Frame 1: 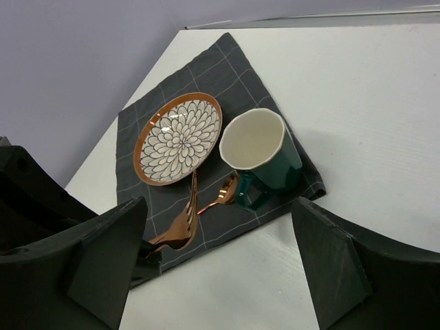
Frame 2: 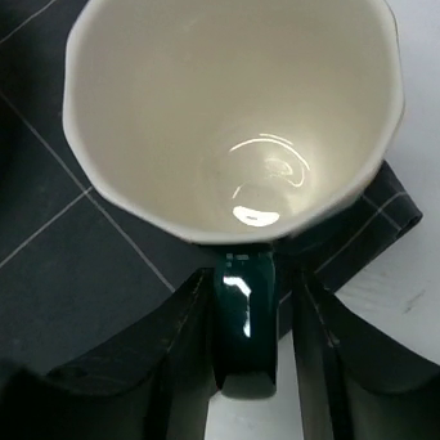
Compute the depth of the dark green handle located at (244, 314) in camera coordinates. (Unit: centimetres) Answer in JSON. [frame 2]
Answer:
{"estimate_cm": 12.0}
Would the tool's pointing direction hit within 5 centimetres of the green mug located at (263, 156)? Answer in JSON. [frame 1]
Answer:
{"estimate": false}
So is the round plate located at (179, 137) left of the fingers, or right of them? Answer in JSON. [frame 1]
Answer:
{"estimate": "left"}
